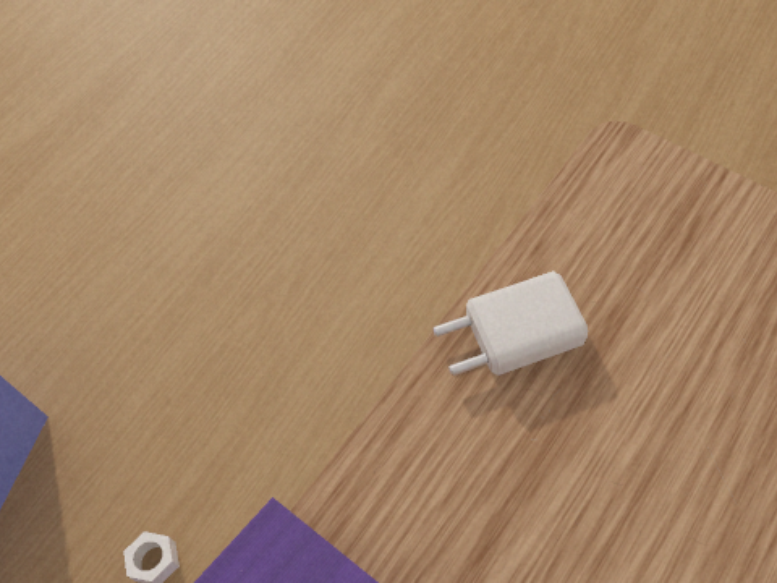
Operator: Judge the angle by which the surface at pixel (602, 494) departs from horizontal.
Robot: approx. 0°
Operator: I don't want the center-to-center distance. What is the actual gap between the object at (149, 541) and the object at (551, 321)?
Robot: approx. 12 centimeters
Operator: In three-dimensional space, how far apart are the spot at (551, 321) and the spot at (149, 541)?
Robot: approx. 17 centimeters
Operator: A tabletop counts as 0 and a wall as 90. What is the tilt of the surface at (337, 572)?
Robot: approx. 15°
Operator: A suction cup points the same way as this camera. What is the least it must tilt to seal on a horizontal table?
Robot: approx. 31°
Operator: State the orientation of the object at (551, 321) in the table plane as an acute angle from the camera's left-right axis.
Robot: approx. 18°
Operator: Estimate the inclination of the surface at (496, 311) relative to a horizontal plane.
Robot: approx. 0°
